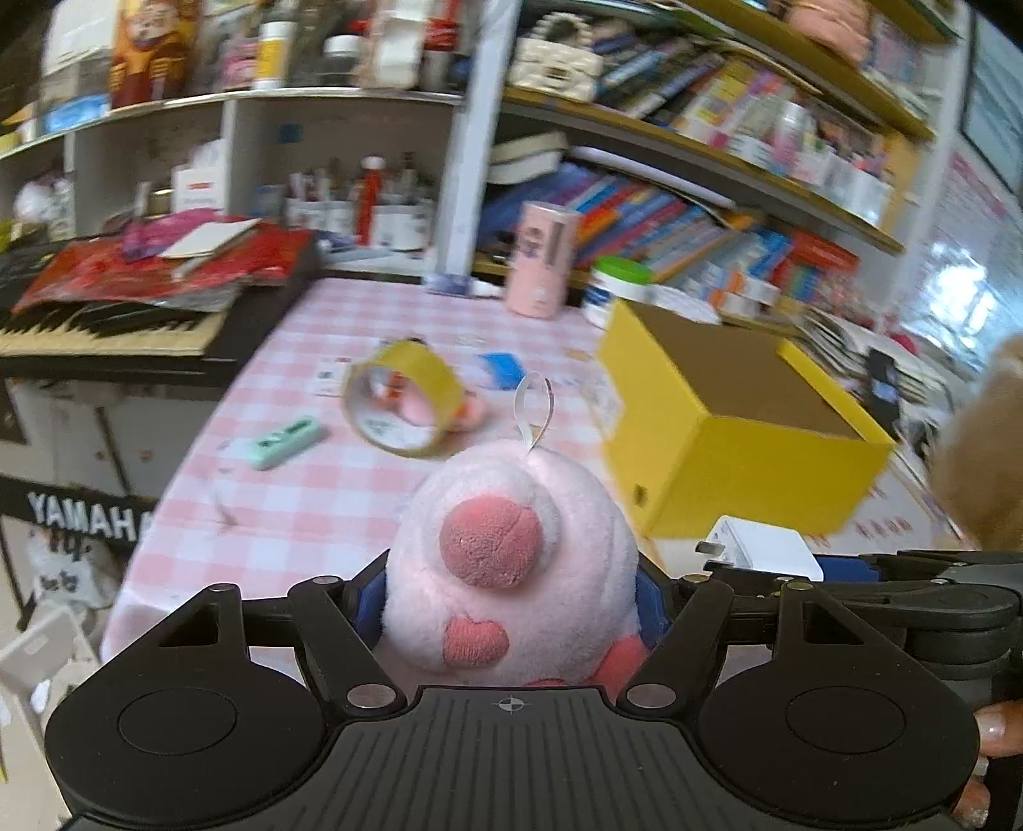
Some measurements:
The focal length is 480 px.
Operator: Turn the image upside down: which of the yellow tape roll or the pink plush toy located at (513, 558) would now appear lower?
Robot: the yellow tape roll
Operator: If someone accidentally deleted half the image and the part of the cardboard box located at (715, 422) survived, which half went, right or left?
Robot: left
